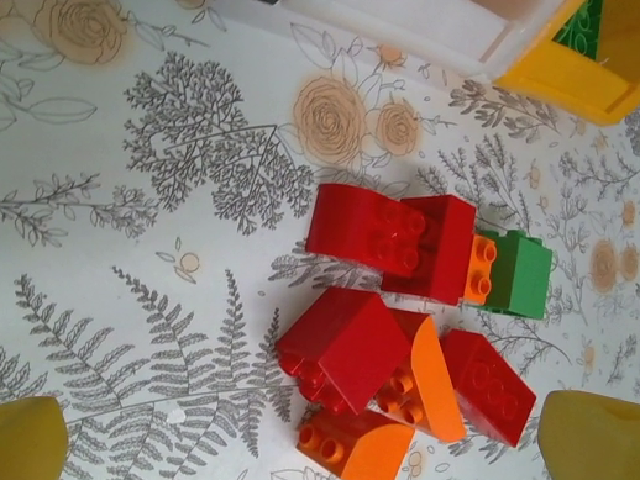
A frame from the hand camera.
(1) Would rotating the camera to the left push the red lego located at x=496, y=400 further from the centre of view?
Solution: yes
(2) If the robot exchanged the positions of the red lego located at x=496, y=400 and the curved orange lego located at x=361, y=448, would the red lego located at x=496, y=400 appear on the right or left of the curved orange lego located at x=361, y=448?
Solution: left
